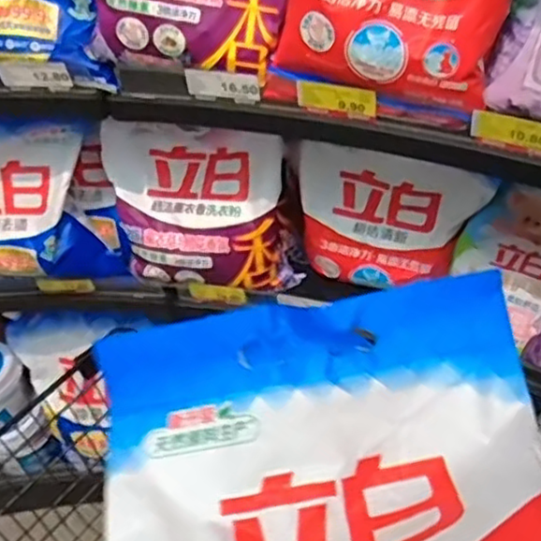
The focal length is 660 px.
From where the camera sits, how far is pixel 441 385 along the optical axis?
1.491 ft

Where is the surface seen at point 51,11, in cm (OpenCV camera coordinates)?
(-26.8, -32.1, 85.3)

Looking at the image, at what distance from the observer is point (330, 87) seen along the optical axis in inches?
29.51

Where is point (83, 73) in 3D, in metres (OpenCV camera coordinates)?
(-0.228, -0.245, 0.851)

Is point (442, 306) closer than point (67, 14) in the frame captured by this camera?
Yes

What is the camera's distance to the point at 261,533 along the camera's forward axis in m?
0.427

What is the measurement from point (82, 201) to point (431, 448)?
83.7 cm

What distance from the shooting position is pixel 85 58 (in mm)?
842

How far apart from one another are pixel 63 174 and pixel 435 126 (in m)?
0.588

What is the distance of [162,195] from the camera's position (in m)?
1.048

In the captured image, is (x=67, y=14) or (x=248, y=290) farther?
(x=248, y=290)

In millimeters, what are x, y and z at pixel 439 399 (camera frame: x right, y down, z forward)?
(118, 90, 452)

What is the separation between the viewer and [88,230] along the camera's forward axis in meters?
1.094

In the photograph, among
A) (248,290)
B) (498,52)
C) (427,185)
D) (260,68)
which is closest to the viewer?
(498,52)

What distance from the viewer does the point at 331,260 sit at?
1056 millimetres

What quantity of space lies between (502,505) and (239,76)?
581 mm

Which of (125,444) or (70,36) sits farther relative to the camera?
(70,36)

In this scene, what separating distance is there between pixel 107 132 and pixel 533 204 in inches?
25.22

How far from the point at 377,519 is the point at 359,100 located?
1.574ft

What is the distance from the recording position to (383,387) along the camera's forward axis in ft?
1.472

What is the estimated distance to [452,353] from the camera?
18.21 inches

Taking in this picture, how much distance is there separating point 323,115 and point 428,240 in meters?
0.310

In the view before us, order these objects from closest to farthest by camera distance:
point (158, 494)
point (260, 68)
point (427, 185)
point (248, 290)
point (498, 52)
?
point (158, 494)
point (498, 52)
point (260, 68)
point (427, 185)
point (248, 290)
